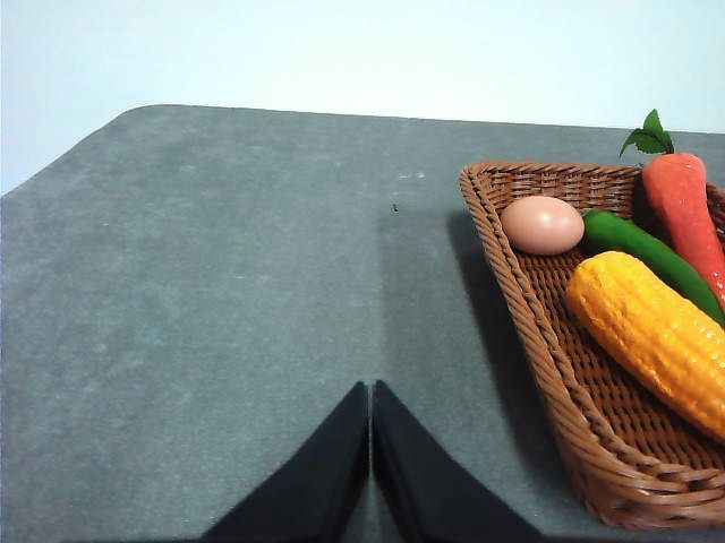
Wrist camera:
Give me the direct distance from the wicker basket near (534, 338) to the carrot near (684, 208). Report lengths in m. 0.213 metres.
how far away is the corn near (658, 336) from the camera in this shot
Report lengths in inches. 10.1 inches.
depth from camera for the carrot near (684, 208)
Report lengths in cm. 36.4 centimetres.
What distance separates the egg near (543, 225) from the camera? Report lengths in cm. 37.6 centimetres.
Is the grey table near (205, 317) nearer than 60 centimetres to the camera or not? Yes.
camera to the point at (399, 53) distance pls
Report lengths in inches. 26.6 inches.
